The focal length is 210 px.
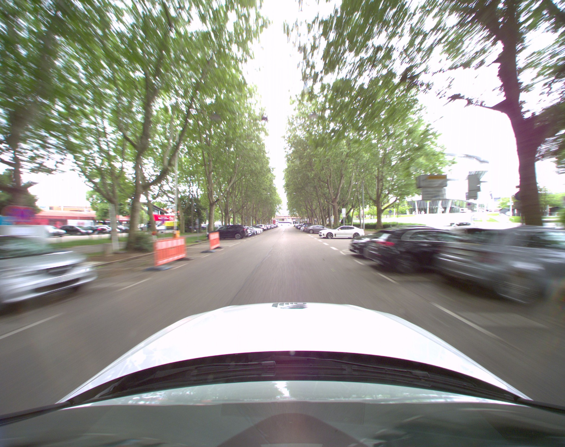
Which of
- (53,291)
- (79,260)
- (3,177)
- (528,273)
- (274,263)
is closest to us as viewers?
(528,273)

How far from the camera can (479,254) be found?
448 centimetres

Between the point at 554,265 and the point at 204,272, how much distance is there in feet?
27.9

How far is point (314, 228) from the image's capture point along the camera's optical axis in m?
33.4

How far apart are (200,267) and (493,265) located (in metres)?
8.29

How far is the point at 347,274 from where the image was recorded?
635 centimetres

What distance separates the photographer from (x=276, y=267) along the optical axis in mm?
7424

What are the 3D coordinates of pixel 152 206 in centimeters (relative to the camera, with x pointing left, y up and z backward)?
(1779, 213, -2814)

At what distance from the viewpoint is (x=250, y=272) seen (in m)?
6.75

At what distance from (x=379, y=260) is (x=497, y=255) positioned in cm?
286

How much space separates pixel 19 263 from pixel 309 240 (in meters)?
16.6

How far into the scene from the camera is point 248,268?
7.30 m

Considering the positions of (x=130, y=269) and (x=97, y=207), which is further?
(x=97, y=207)

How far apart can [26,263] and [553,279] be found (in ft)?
34.8

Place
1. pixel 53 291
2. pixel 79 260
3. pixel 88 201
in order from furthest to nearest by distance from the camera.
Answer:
pixel 88 201, pixel 79 260, pixel 53 291

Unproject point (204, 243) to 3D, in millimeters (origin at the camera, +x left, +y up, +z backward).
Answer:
(7804, -2020, -20097)

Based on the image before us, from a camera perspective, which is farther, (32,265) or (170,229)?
(170,229)

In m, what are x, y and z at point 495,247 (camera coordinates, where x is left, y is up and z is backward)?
(-4.30, -0.52, -4.35)

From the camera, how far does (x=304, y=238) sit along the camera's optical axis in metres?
21.6

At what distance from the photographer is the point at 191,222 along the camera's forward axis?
38731mm

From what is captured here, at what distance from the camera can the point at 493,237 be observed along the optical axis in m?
4.52

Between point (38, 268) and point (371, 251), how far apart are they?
27.5 ft
